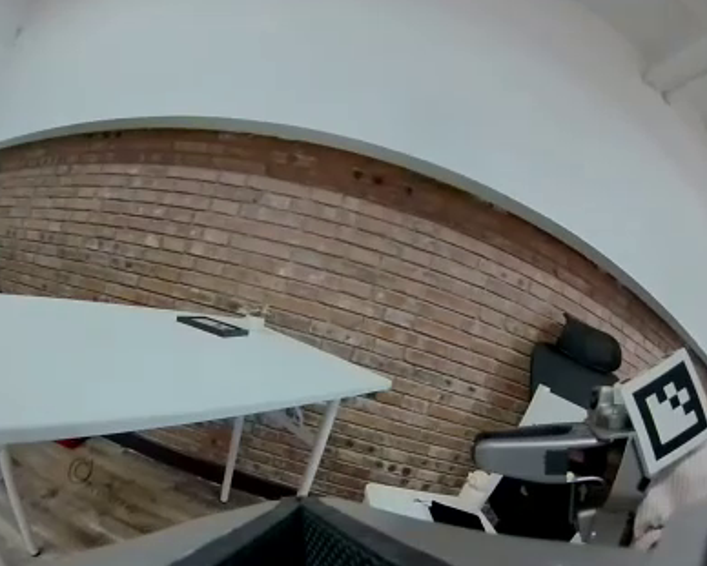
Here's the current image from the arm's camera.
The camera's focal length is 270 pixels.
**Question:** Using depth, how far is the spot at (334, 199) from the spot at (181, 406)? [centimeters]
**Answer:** My estimate is 91.7 centimeters.

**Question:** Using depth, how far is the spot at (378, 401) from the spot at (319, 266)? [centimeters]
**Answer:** My estimate is 55.2 centimeters.

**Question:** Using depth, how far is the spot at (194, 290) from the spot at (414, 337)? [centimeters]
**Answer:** My estimate is 85.5 centimeters.

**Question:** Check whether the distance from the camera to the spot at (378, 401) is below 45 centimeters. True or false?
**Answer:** false

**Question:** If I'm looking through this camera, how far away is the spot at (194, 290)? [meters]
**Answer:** Maybe 0.941 meters.

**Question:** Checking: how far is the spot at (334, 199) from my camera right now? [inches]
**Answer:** The spot at (334, 199) sits about 40.3 inches away.

